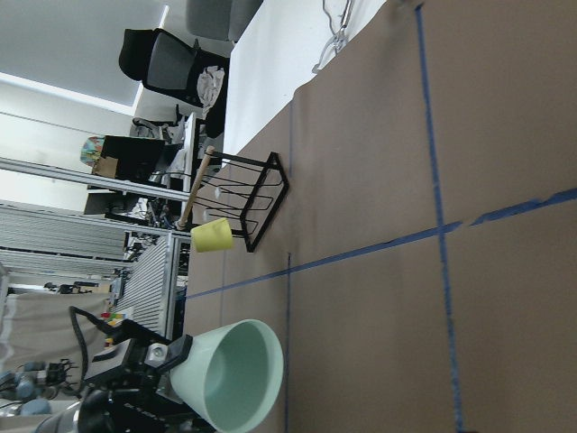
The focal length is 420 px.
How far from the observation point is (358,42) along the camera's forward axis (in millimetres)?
751

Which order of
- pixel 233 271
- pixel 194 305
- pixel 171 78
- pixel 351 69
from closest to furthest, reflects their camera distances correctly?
pixel 351 69
pixel 233 271
pixel 194 305
pixel 171 78

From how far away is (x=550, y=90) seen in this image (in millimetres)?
420

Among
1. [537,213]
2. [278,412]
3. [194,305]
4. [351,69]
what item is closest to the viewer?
[537,213]

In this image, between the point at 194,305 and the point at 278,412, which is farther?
the point at 194,305

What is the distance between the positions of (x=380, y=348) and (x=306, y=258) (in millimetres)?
263

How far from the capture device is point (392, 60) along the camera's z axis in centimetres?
65.5

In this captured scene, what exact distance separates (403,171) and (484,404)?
1.015 feet

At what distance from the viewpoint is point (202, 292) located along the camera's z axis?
1.37 meters

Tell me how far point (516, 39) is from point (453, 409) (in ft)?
1.38

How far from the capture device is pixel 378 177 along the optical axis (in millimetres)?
646

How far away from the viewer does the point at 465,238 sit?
486 millimetres

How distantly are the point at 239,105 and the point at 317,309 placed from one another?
1.13 m

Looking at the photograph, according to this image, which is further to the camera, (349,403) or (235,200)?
(235,200)

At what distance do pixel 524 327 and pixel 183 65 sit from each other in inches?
135.06

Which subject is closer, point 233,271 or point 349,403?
point 349,403

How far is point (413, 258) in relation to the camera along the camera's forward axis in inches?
21.85

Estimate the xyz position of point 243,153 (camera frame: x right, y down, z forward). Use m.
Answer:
(-0.133, -0.179, 1.214)

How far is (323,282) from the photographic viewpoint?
0.74m

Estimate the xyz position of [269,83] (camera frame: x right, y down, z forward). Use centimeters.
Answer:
(-7.0, -44.7, 141.4)

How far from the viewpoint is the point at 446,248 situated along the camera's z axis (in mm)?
508

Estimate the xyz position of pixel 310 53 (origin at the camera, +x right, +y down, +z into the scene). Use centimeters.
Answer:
(5.9, -45.2, 116.8)

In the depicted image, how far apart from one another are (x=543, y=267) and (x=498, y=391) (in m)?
0.14
